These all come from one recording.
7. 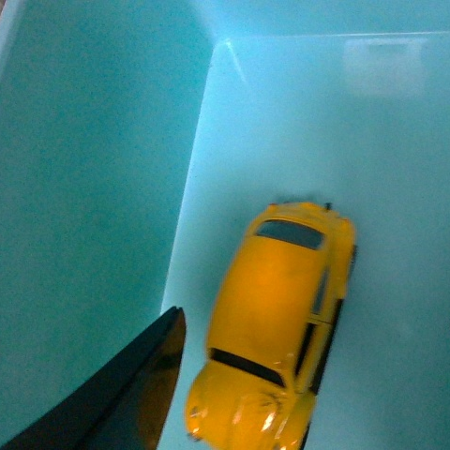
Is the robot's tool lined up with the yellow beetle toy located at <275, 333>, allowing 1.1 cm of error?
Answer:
No.
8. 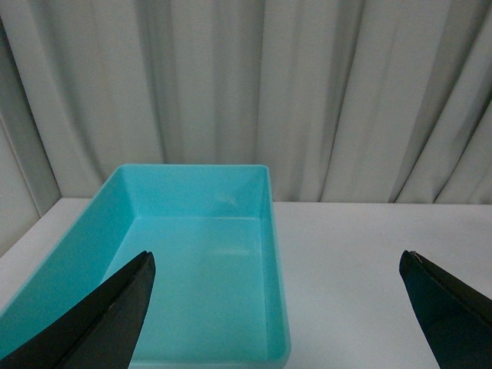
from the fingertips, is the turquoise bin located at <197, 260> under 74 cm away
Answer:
Yes.
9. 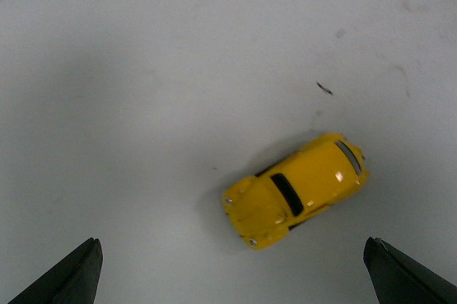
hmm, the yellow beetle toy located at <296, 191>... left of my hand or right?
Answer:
Right.
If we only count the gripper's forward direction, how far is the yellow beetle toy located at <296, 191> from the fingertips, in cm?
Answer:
8.7 cm.
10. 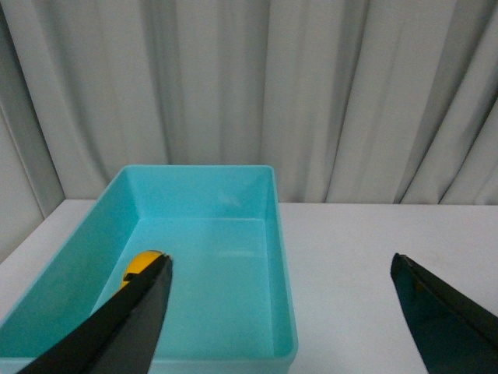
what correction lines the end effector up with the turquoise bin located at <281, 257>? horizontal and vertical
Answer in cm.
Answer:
2.5 cm right / 14.4 cm down.
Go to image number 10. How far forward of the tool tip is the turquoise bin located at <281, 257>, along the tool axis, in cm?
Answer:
16.0 cm.
